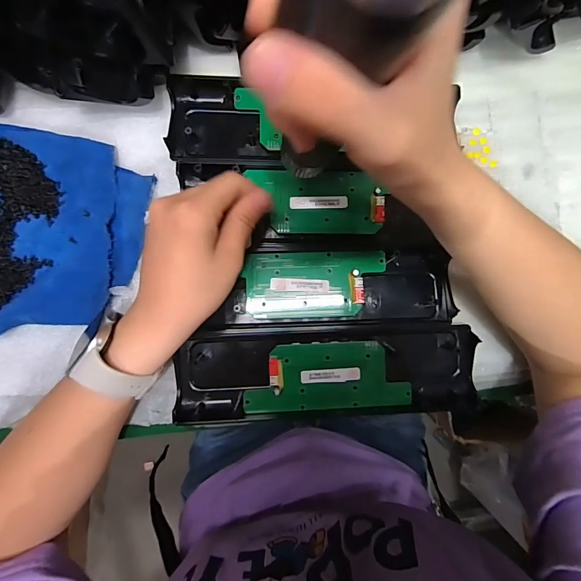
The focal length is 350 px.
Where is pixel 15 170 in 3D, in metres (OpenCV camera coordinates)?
(-0.222, -0.098, 0.290)

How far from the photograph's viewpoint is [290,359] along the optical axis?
0.29 meters

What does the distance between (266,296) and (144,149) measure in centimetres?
16.6

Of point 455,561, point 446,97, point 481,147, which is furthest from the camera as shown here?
point 481,147

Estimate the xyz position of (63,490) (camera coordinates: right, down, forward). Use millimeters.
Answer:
(-158, 139, 259)

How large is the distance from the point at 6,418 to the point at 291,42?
1.168 feet

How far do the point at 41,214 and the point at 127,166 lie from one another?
0.08 m

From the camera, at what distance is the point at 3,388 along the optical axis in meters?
0.30

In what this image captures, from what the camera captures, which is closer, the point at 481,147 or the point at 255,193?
the point at 255,193

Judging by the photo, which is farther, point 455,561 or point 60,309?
point 60,309

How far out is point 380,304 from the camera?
30.3cm

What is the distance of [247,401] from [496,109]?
341 millimetres

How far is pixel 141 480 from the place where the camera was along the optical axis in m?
1.08

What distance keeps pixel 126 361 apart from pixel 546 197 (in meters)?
0.37

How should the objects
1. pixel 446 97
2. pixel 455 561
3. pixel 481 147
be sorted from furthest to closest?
pixel 481 147 > pixel 455 561 > pixel 446 97

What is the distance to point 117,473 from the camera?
1.08 m

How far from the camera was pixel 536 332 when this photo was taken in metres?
0.23

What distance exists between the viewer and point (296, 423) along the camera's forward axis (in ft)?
1.55

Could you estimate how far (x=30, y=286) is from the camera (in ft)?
0.98

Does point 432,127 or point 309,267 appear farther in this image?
point 309,267

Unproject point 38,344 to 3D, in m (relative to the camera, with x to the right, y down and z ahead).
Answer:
(-0.205, 0.044, 0.299)

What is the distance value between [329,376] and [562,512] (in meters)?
0.16

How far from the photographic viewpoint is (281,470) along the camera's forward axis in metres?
0.41
